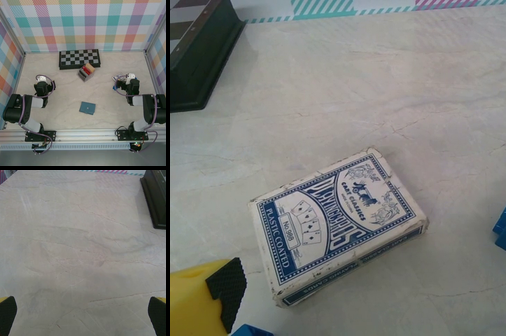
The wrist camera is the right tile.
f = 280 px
> Before I do anything, I need to know how wide the blue-and-white playing-card deck seen at 337,224 is. Use centimetres. Digits only.
8.9
